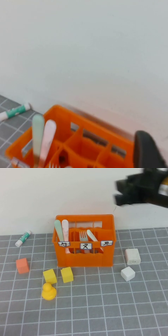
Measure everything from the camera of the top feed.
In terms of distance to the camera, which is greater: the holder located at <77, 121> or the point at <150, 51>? The holder located at <77, 121>.
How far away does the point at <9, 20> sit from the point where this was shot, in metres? The depth is 0.400 m.
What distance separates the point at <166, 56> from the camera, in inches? 11.8 in, roughly.
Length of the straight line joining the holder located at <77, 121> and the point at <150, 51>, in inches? It's about 7.7 in.
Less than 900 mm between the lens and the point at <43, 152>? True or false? True.
